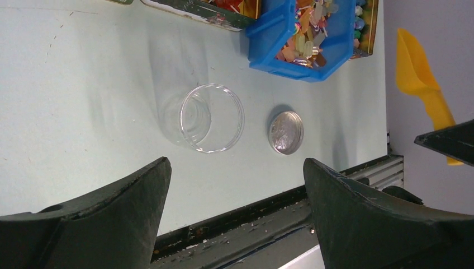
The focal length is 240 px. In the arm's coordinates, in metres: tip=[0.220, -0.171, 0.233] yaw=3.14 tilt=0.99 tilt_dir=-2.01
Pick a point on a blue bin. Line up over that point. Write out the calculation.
Blue bin: pixel (269, 33)
Spot straight below the gripper: (150, 144)
Error right in the image ≈ 0.162 m
Error up in the image ≈ 0.167 m
Image right, in the arm's axes = (cos(yaw), sin(yaw)) = (cos(3.14), sin(3.14)) = (-1.000, 0.002)
Image up, in the arm's axes = (-sin(yaw), cos(yaw)) = (-0.002, -1.000)
Move = error right × image right + error up × image up = 0.162 × (-1.000, 0.002) + 0.167 × (-0.002, -1.000) = (-0.162, -0.167) m
Goal = tip + move = (0.220, -0.171) + (-0.162, -0.167) = (0.058, -0.338) m
Length of the move = √((-0.162)² + (-0.167)²) = 0.233 m
Lined up before moving (within 0.02 m)? 0.233 ≥ 0.02, so no
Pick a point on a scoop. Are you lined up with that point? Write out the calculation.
Scoop: pixel (417, 83)
Spot straight below the gripper: (150, 144)
Error right in the image ≈ 0.351 m
Error up in the image ≈ 0.090 m
Image right, in the arm's axes = (cos(yaw), sin(yaw)) = (cos(3.14), sin(3.14)) = (-1.000, 0.002)
Image up, in the arm's axes = (-sin(yaw), cos(yaw)) = (-0.002, -1.000)
Move = error right × image right + error up × image up = 0.351 × (-1.000, 0.002) + 0.090 × (-0.002, -1.000) = (-0.351, -0.089) m
Goal = tip + move = (0.220, -0.171) + (-0.351, -0.089) = (-0.131, -0.260) m
Length of the move = √((-0.351)² + (-0.089)²) = 0.362 m
Lined up (within 0.02 m)? 0.362 ≥ 0.02, so no
